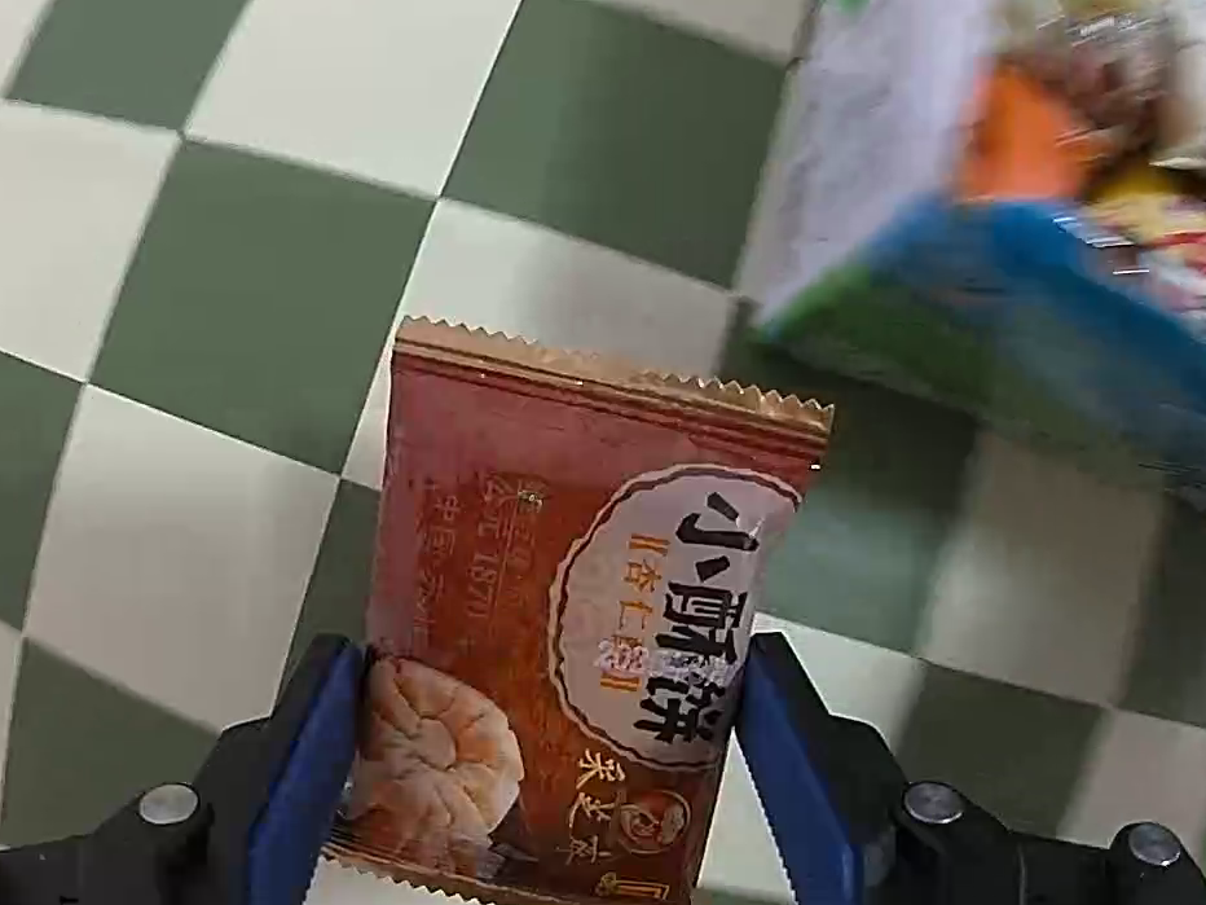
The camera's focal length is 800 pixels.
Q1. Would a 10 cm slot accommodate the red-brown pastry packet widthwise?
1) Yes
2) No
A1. 1

